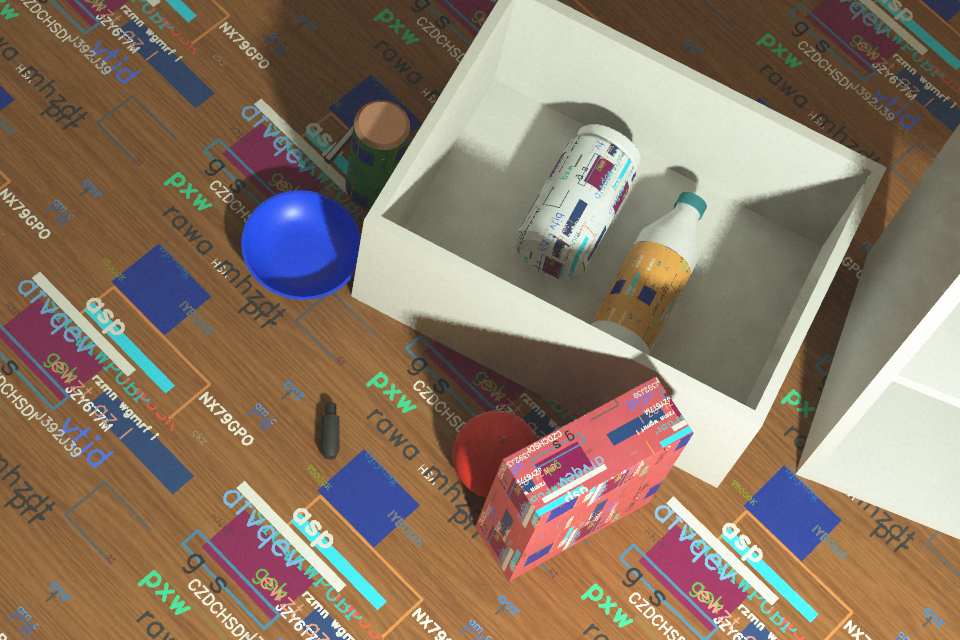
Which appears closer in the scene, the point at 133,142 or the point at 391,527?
the point at 391,527

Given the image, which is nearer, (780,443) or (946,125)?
(780,443)

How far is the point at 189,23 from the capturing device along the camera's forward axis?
6.813 ft

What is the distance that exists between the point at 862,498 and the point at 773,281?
239 mm

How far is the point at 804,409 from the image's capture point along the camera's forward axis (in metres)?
1.992

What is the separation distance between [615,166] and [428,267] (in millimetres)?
252

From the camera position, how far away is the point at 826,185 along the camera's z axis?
6.453ft

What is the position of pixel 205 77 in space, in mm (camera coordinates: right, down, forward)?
(-278, -246, 2054)

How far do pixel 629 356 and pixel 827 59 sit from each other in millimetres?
526

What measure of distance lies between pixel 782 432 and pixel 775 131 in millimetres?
294

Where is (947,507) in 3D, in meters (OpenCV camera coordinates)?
(0.451, 0.181, 1.955)

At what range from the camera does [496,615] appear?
6.136 ft

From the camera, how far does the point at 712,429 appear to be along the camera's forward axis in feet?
6.052

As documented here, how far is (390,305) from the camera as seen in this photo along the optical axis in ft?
6.408

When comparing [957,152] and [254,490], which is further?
[254,490]

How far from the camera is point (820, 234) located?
204.5 centimetres

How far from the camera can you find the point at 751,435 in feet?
5.961
